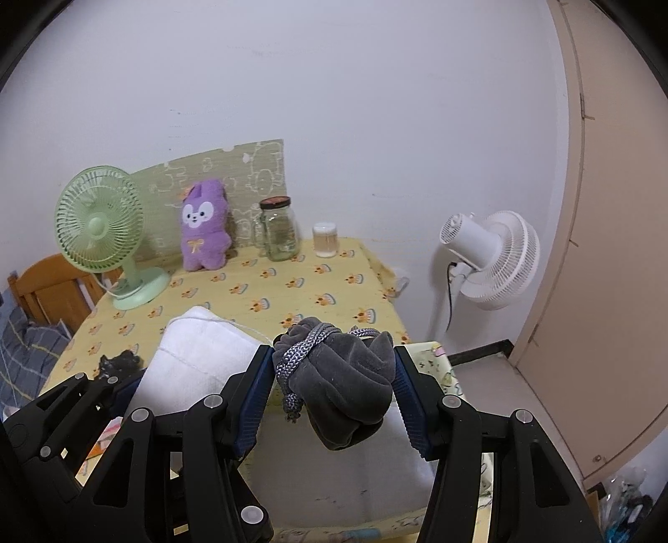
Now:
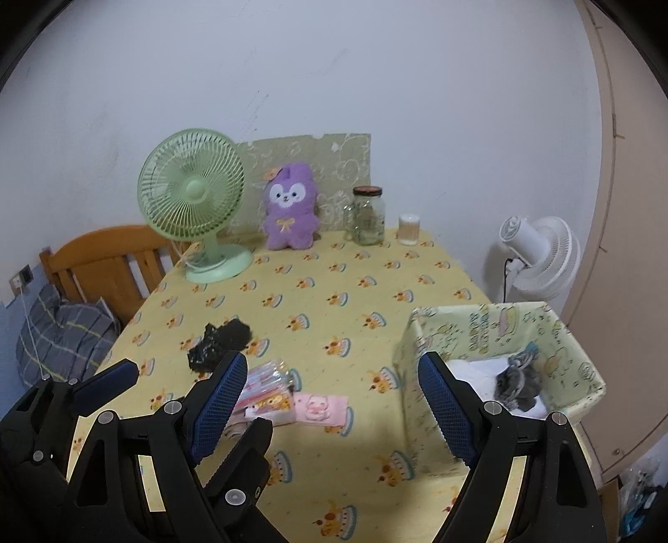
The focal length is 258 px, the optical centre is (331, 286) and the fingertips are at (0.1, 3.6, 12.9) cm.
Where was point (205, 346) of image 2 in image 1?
[101, 375]
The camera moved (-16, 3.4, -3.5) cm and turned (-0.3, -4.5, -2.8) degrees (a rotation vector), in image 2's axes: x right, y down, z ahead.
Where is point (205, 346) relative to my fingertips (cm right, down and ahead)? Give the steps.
Match in image 1: (101, 375)
Lens distortion: too large to triangulate
Depth by eye ≈ 31.1 cm
Right of the camera ≈ -17.0 cm
Down from the camera ≈ 8.1 cm
Offset = (right, down, depth) − fingertips = (-17.0, 8.1, 31.1) − (0.1, 3.6, 12.9) = (-17.1, 4.5, 18.2) cm
Between the fingers? no
